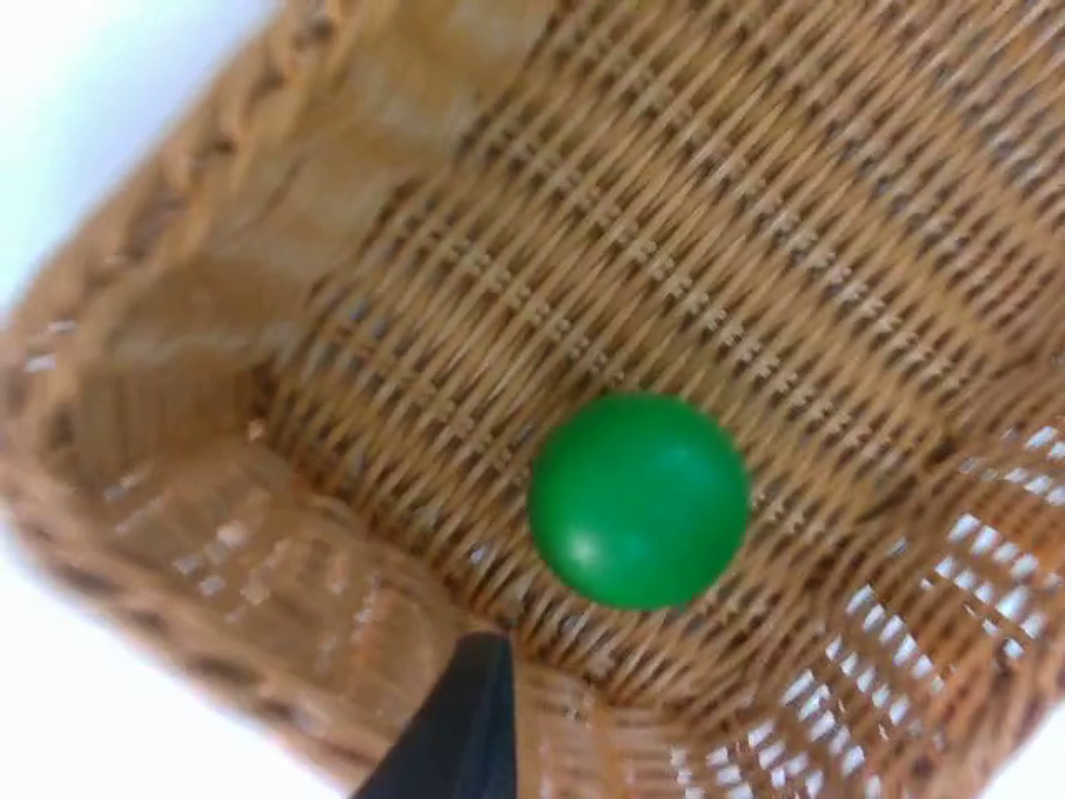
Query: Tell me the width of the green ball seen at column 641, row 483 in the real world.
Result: 4.5 cm
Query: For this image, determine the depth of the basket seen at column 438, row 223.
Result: 21.7 cm
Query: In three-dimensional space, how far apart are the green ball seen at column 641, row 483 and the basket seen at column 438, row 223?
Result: 7.0 cm
